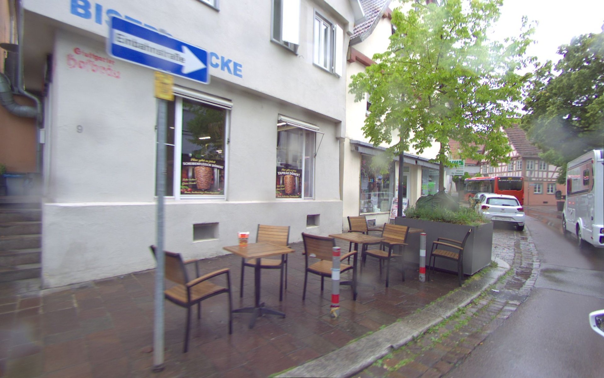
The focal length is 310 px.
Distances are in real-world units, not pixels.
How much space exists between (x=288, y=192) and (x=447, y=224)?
13.0ft

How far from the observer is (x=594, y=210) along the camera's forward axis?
292 inches

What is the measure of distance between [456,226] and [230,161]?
15.1ft

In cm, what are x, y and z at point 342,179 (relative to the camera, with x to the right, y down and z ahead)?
(128, -39, 1050)

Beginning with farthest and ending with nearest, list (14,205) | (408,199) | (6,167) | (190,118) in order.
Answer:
(408,199) > (6,167) > (14,205) > (190,118)

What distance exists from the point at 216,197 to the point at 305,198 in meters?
2.77

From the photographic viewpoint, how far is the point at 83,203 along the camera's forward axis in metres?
4.50

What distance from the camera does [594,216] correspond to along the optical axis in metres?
7.40

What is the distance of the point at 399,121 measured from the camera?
635 centimetres

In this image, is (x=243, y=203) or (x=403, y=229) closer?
(x=403, y=229)

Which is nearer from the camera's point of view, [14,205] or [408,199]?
[14,205]

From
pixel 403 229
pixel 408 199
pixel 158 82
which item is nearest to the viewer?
pixel 158 82

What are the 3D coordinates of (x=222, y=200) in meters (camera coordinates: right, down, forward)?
(-1.68, 0.18, 6.39)

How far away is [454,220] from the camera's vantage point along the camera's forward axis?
5.73 m

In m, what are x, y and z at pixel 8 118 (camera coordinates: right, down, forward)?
(-6.70, -1.57, 7.01)

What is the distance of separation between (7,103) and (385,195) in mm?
13919

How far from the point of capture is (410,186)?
50.3 ft

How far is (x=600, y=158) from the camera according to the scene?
736 centimetres

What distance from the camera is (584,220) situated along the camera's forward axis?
306 inches

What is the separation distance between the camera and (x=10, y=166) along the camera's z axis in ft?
23.1

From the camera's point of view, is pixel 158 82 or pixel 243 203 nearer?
pixel 158 82

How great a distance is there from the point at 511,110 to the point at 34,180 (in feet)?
33.2

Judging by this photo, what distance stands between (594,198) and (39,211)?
1120 centimetres
